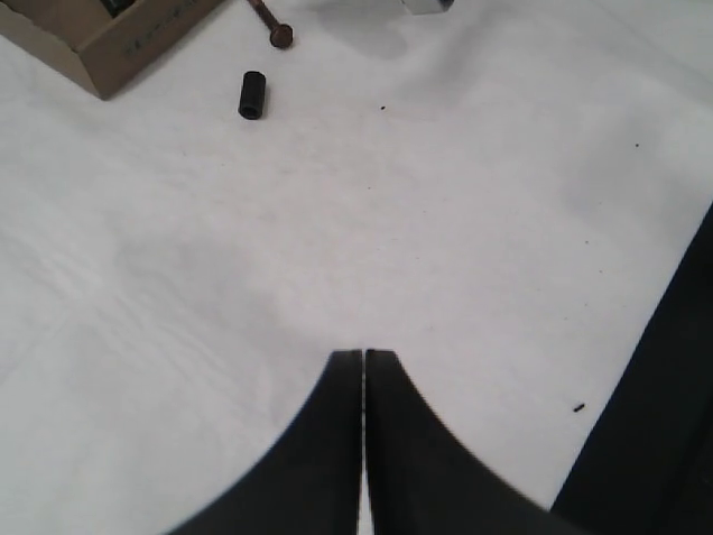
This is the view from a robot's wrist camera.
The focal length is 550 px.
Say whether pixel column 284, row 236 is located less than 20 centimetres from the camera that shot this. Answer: no
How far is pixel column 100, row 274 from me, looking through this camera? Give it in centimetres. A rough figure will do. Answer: Maybe 38 centimetres.
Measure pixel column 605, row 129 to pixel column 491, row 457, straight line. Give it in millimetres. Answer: About 276 millimetres.
